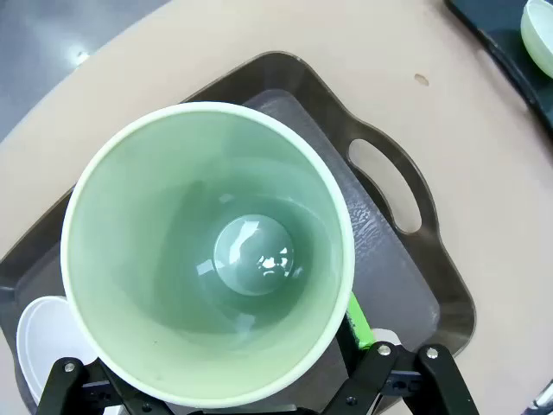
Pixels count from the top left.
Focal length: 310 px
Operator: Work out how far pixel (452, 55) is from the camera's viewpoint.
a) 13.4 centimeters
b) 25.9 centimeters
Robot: b
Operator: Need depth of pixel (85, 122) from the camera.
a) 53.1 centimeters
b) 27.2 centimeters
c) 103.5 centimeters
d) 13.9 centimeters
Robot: b
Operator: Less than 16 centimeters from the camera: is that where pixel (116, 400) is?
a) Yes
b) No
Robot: a
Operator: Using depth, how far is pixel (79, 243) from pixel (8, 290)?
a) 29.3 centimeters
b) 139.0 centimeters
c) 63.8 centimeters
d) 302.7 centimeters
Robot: a
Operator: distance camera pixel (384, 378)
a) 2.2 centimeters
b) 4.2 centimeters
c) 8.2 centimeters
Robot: c
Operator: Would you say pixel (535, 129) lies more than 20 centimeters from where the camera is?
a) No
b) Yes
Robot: b
